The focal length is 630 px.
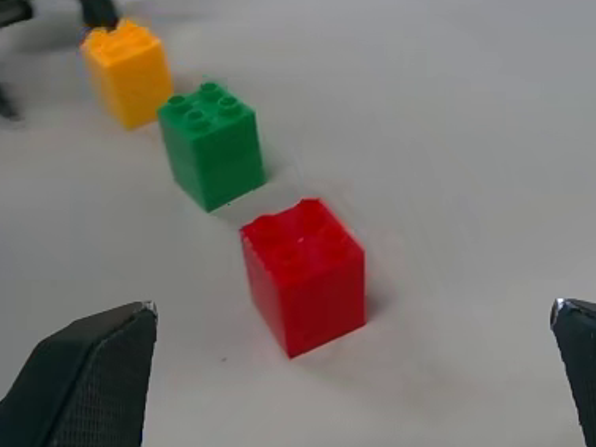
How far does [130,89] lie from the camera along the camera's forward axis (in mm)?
297

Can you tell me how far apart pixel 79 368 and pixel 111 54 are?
247 millimetres

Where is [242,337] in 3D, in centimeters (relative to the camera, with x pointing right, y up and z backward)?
(-1.9, -3.9, -21.0)

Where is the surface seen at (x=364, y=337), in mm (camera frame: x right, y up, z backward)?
(22, -38, -204)

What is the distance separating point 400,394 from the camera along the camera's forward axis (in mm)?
188

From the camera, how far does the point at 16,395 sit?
67 millimetres

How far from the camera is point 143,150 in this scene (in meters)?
0.295

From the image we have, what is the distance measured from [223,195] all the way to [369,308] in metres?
0.082

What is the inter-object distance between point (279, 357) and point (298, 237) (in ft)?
0.137

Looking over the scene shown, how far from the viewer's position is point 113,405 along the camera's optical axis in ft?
0.256

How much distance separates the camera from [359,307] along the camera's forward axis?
0.198 m

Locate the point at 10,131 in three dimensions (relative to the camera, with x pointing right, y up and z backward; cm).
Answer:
(-14.4, 4.6, -31.2)

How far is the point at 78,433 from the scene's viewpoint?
6.6 centimetres

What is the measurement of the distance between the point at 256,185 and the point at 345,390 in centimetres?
10.5

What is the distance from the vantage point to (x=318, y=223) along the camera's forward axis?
0.193m

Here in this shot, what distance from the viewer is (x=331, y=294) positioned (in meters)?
0.188

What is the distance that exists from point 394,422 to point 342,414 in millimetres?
16

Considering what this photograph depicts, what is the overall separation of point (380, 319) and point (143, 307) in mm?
124
